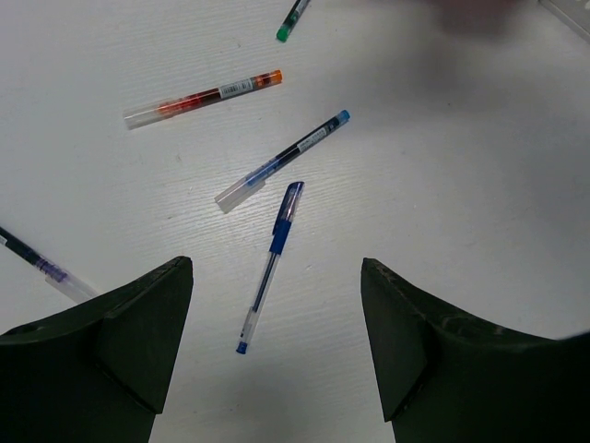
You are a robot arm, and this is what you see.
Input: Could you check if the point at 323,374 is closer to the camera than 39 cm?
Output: yes
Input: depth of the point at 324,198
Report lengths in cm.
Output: 31.7 cm from the camera.
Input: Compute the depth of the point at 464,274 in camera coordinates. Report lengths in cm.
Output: The point at 464,274 sits about 31.9 cm away.
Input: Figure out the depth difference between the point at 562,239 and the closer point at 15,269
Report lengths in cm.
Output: Depth difference is 4.8 cm.
